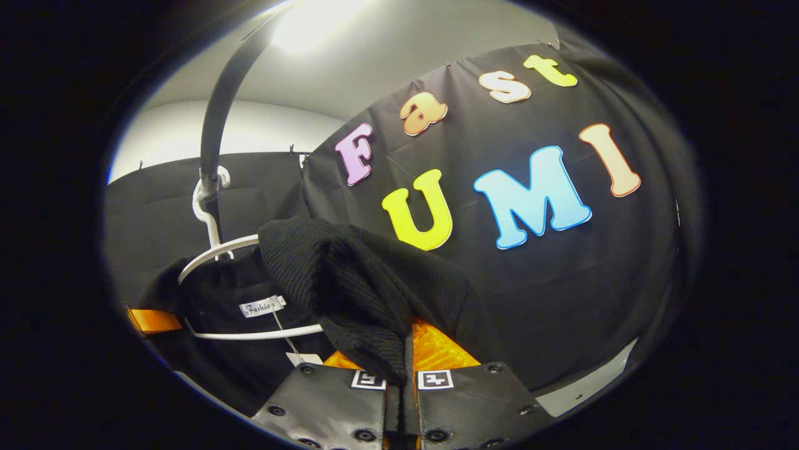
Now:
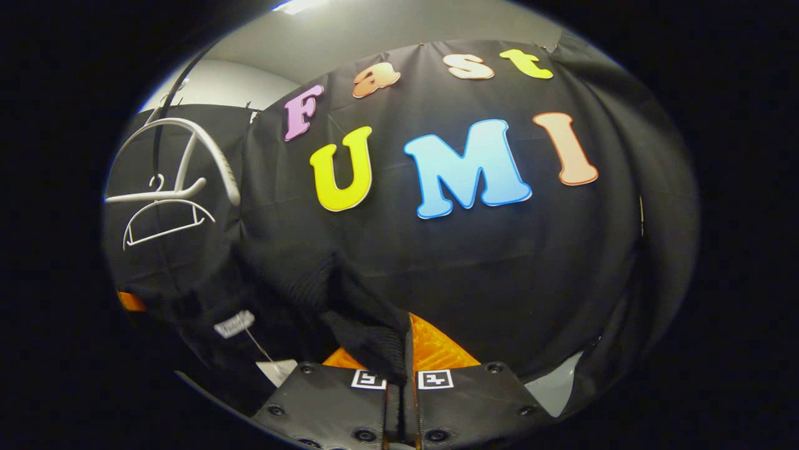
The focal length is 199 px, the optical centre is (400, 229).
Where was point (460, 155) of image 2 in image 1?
[527, 187]
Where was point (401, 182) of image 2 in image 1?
[477, 219]
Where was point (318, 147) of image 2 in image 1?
[387, 191]
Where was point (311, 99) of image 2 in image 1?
[362, 139]
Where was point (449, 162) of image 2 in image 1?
[518, 195]
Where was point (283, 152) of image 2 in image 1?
[349, 197]
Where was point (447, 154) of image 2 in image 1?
[515, 188]
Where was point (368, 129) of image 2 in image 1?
[437, 171]
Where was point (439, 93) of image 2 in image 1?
[490, 124]
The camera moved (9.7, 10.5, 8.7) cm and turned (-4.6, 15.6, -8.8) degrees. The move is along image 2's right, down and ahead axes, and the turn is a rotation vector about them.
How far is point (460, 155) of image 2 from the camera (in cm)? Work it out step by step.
Same point in image 1: (527, 187)
Lens distortion: too large to triangulate
Depth ≈ 55.3 cm
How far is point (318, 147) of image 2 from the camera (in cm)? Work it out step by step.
Same point in image 1: (387, 191)
Lens distortion: too large to triangulate
Depth ≈ 74.2 cm
